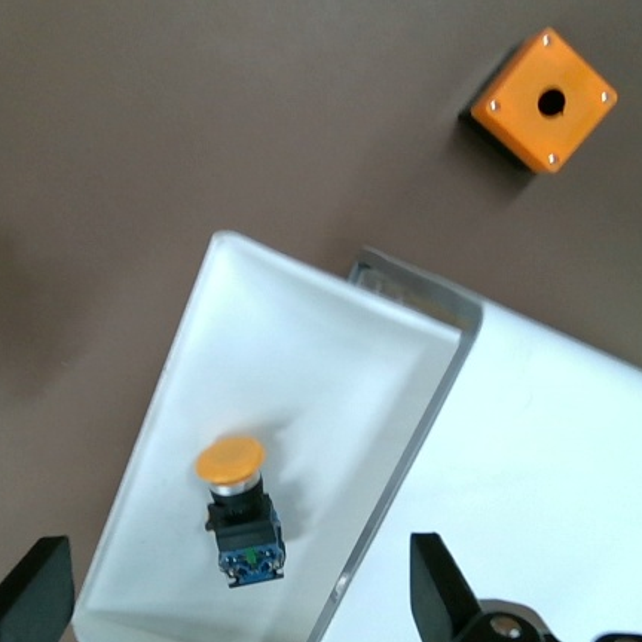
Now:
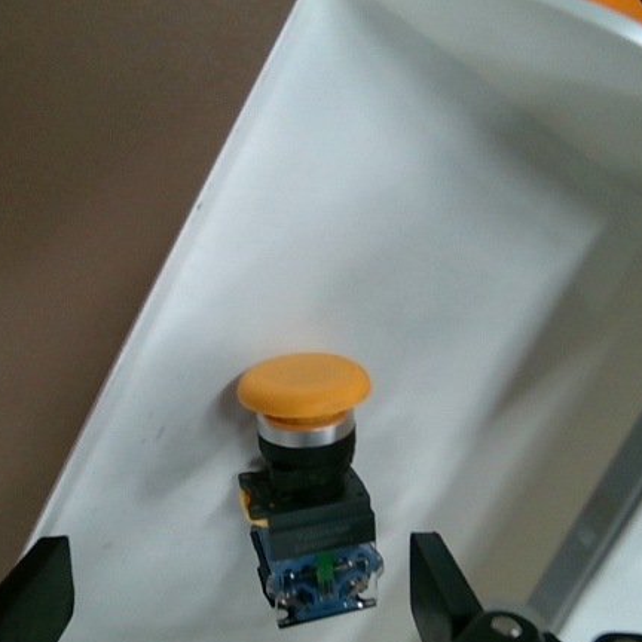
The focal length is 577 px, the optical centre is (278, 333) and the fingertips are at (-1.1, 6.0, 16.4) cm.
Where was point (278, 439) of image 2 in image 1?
[217, 491]
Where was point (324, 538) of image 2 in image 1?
[246, 541]
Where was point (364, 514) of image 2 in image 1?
[269, 528]
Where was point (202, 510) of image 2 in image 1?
[192, 524]
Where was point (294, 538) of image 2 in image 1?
[229, 541]
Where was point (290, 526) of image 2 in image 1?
[227, 535]
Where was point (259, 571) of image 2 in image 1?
[221, 557]
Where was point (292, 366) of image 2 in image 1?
[228, 448]
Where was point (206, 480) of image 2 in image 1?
[192, 508]
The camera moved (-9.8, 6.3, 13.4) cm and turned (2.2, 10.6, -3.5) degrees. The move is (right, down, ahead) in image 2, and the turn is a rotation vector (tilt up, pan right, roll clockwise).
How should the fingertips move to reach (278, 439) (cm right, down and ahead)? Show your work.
Same point in image 1: (217, 491)
Lens distortion: small
Corrected for the turn = (217, 491) rotated by (-2.2, -10.6, 3.5) degrees = (93, 514)
Shift in x = 93 - 278 = -185 px
Pixels from centre = 93 - 278 = -185 px
Depth = (focal length * move right - pixels from centre * move ahead) / shift = (577 * (-9.8) - (-185) * 13.4) / (-185) = (-5654.6 - (-2479)) / (-185) = -3175.6 / (-185) = 17.2 cm
Right of the camera = (x - centre x) * depth / focal length = (278 - 278) * 17.2 / 577 = 0.0 cm
Down from the camera = (y - centre y) * depth / focal length = (439 - 333) * 17.2 / 577 = 3.2 cm
From the fingertips = (right, down, depth) - fingertips = (0.0, 3.2, 17.2) - (-1.1, 6.0, 16.4) = (1.1, -2.8, 0.8) cm
Would the fingertips close on that exact spot? no
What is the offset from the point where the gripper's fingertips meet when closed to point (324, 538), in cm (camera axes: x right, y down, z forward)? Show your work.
Same point in image 1: (246, 541)
Lens distortion: small
Corrected for the turn = (246, 541) rotated by (-2.2, -10.6, 3.5) degrees = (121, 567)
Shift in x = 121 - 324 = -203 px
Pixels from centre = 121 - 278 = -157 px
Depth = (focal length * move right - pixels from centre * move ahead) / shift = (577 * (-9.8) - (-157) * 13.4) / (-203) = (-5654.6 - (-2103.8)) / (-203) = -3550.8 / (-203) = 17.5 cm
Right of the camera = (x - centre x) * depth / focal length = (324 - 278) * 17.5 / 577 = 1.4 cm
Down from the camera = (y - centre y) * depth / focal length = (538 - 333) * 17.5 / 577 = 6.2 cm
From the fingertips = (right, down, depth) - fingertips = (1.4, 6.2, 17.5) - (-1.1, 6.0, 16.4) = (2.5, 0.2, 1.1) cm
Would the fingertips close on that exact spot? maybe
